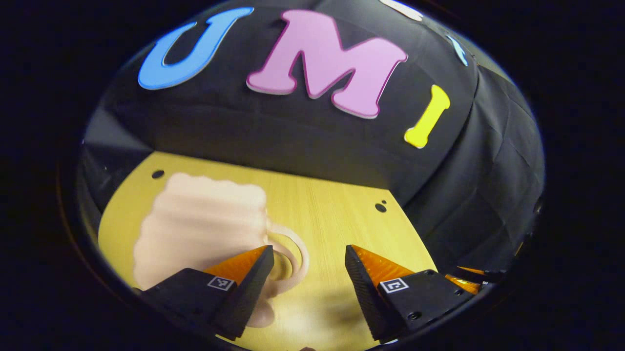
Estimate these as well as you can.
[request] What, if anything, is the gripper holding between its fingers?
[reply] The gripper doesn't appear to be holding anything, as its fingers are open, with the handle of a pale mug-like object near the left one.
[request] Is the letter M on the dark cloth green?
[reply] No, the letter M is pink or light purple, not green.
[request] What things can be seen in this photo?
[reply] A pale pinkish-beige mug-like object with a handle, a wooden surface, a dark cloth, colorful letters and two gripper fingers are in view.
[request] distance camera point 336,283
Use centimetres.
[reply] ~28.5 cm.
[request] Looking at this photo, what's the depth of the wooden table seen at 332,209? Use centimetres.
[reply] ~49.7 cm.
